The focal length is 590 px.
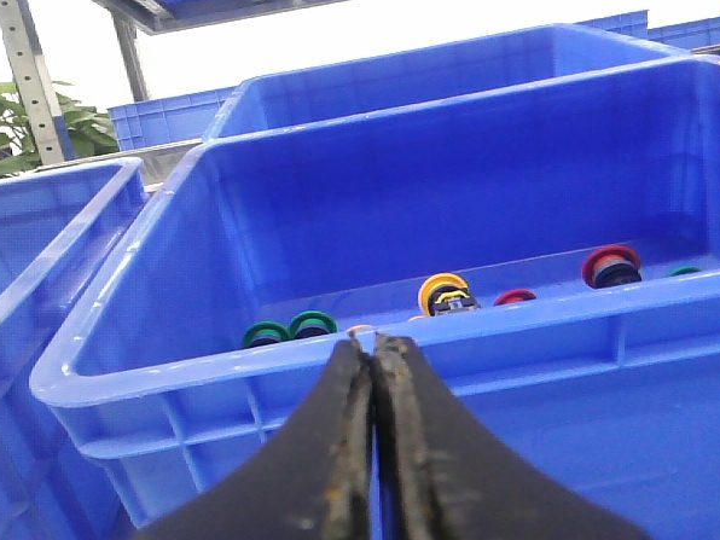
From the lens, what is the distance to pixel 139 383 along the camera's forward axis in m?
0.212

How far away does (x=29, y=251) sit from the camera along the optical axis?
20.50 inches

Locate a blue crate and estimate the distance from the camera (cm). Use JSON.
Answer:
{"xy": [152, 372], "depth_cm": 21.5}

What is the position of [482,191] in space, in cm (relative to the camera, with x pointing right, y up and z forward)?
(10.8, 6.9, 51.6)

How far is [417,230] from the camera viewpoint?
530 millimetres

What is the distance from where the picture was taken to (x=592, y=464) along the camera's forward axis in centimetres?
24.7

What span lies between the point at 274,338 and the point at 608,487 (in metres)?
0.265

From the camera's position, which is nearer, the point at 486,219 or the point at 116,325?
the point at 116,325

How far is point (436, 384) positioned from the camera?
3.77 inches

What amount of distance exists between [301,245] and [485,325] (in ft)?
1.127

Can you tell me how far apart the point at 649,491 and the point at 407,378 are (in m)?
0.211

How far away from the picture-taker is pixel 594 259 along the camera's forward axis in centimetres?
41.8

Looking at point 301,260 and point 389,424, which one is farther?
point 301,260

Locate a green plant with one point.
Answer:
[90, 127]

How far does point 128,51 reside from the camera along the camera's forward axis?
76.09 inches

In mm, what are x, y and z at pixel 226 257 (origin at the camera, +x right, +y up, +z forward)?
(-109, 10, 484)

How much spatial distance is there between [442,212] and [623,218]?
6.56 inches

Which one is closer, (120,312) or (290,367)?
(290,367)

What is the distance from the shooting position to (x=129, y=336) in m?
0.287
